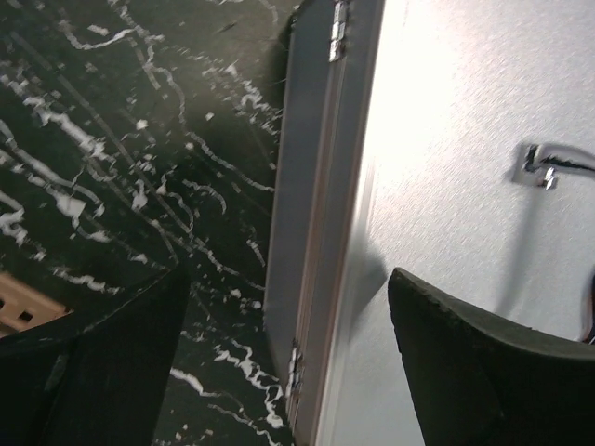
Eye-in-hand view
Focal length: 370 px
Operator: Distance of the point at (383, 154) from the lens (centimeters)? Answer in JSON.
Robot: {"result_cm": 13.8}
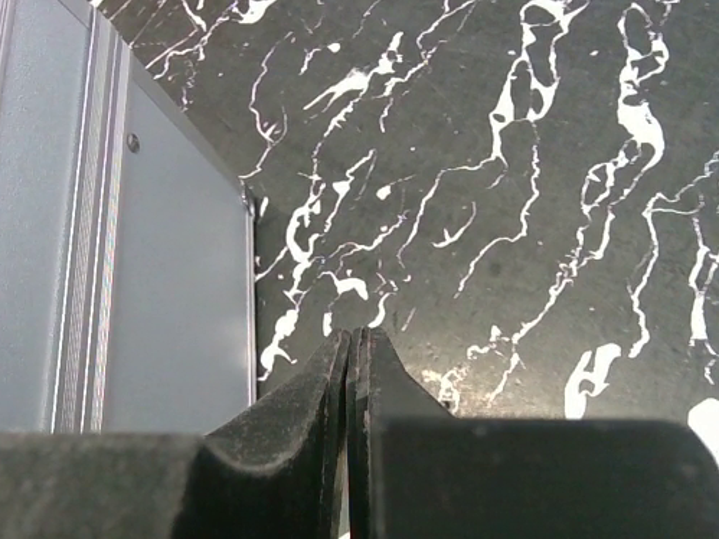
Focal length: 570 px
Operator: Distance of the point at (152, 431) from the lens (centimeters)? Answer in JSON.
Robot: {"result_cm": 16.8}
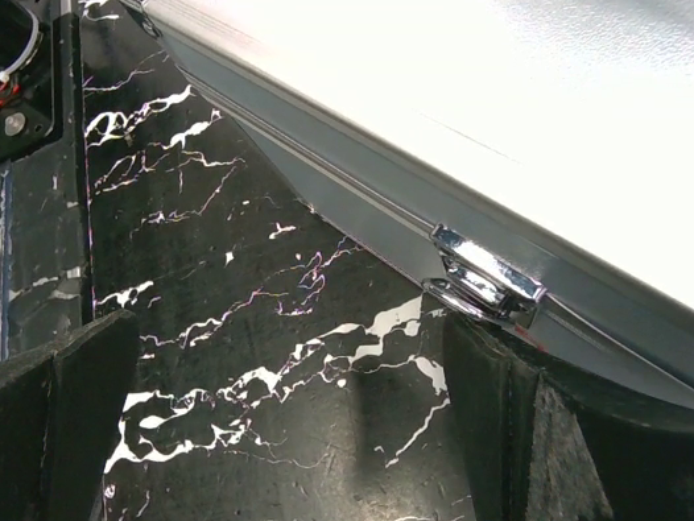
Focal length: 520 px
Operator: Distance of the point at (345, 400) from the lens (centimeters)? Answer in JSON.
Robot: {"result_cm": 25.1}
